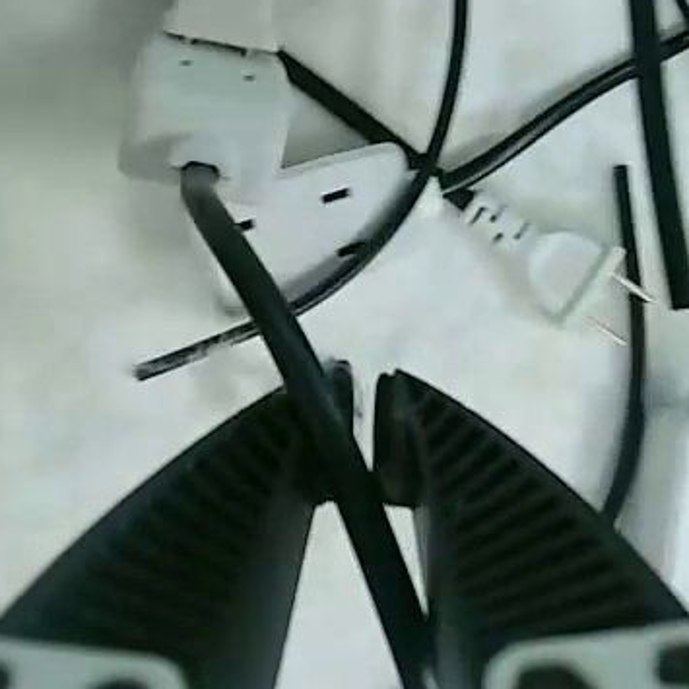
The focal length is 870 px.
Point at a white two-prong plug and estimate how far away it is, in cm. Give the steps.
Location: (571, 274)
Endpoints: (537, 306), (567, 232)
Apparent span = sqrt((567 - 537)^2 + (306 - 232)^2) = 80 px
True span: about 1.9 cm
Depth = focal length * true span / apparent span = 870 * 1.9 / 80 = 20.7 cm
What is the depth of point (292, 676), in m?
0.208
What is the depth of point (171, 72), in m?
0.154
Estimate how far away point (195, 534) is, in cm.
9.7
